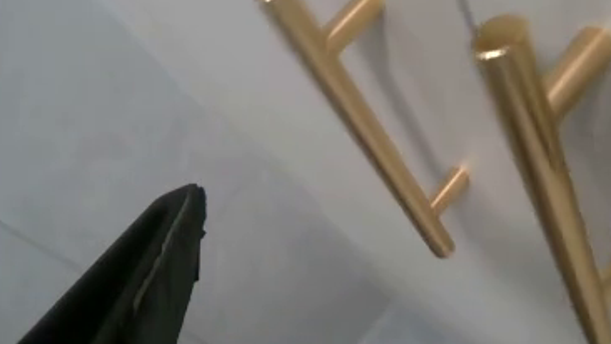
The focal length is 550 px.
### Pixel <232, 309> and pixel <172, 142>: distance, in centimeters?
It comes to 23.9 cm.

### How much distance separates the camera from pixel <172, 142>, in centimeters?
I'd say 57.9 cm.

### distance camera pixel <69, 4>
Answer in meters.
Estimated at 0.485 m.

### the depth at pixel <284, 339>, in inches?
29.8 in or so.

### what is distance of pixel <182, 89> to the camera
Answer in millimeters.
It's about 556 mm away.

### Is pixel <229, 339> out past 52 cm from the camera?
yes

